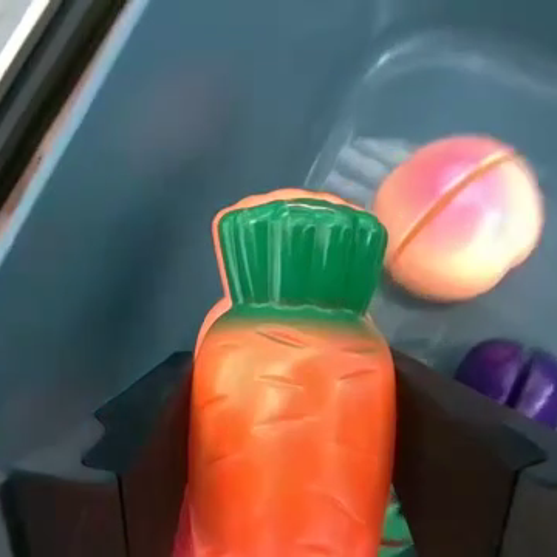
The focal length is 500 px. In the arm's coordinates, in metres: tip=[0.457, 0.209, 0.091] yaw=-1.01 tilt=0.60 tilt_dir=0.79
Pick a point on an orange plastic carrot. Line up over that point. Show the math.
Orange plastic carrot: pixel (287, 410)
Where the gripper would land: (280, 370)
Error right in the image ≈ 0.002 m
Error up in the image ≈ -0.008 m
Image right, in the arm's axes = (cos(yaw), sin(yaw)) = (cos(-1.01), sin(-1.01)) = (0.532, -0.847)
Image up, in the arm's axes = (-sin(yaw), cos(yaw)) = (0.847, 0.532)
Move = error right × image right + error up × image up = 0.002 × (0.532, -0.847) + (-0.008) × (0.847, 0.532) = (-0.006, -0.006) m
New position = tip + move = (0.457, 0.209) + (-0.006, -0.006) = (0.451, 0.203) m
Length of the move = √((-0.006)² + (-0.006)²) = 0.008 m
Lined up before moving (within 0.02 m)? 0.008 < 0.02, so yes
